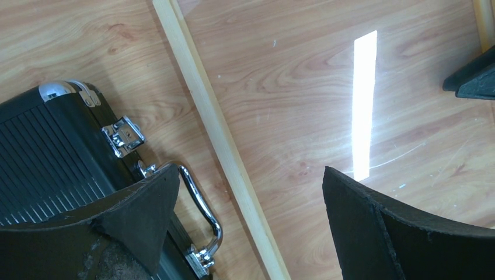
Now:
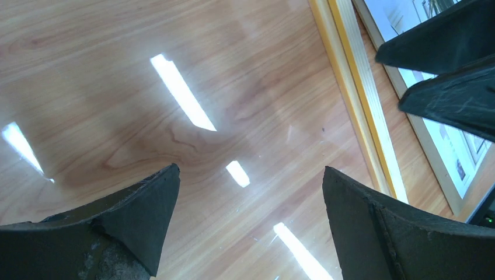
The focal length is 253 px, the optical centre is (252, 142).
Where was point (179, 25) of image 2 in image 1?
out of view
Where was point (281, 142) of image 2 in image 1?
[428, 80]
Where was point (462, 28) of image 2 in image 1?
out of view
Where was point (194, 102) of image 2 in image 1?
[378, 38]
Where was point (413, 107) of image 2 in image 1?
moved
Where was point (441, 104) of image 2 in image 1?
moved
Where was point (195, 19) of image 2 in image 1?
out of view
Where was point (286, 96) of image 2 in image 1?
[439, 47]
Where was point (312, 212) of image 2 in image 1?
[441, 144]
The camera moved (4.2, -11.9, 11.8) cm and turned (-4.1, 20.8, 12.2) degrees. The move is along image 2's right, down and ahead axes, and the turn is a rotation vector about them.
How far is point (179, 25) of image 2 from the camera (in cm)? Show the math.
Match in image 1: out of view, so can't triangulate
Estimated depth ~ 14.8 cm
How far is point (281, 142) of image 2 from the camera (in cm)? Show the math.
Match in image 1: (428, 80)
Lens distortion: small
With the camera's turn undone = (428, 80) rotated by (4.1, -20.8, -12.2) degrees = (302, 49)
Shift in y = 49 - 142 = -93 px
Pixels from centre = 49 - 142 = -93 px
Depth = (focal length * move down - pixels from centre * move ahead) / shift = (253 * (-11.9) - (-93) * 11.8) / (-93) = (-3010.7 - (-1097.4)) / (-93) = -1913.3 / (-93) = 20.6 cm
